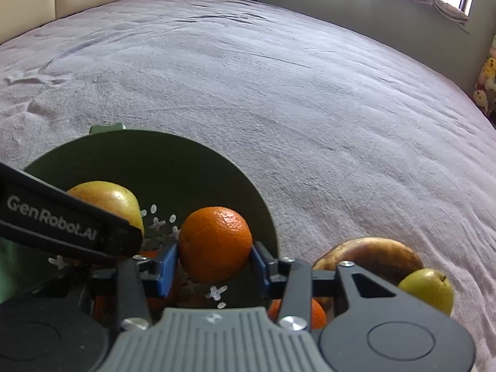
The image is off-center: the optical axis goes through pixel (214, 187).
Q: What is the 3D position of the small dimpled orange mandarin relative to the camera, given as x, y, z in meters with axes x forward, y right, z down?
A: [0.126, 0.001, 0.028]
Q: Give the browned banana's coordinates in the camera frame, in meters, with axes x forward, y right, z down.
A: [0.200, 0.135, 0.062]
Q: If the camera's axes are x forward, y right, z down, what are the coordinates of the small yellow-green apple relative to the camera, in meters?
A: [0.151, 0.171, 0.083]
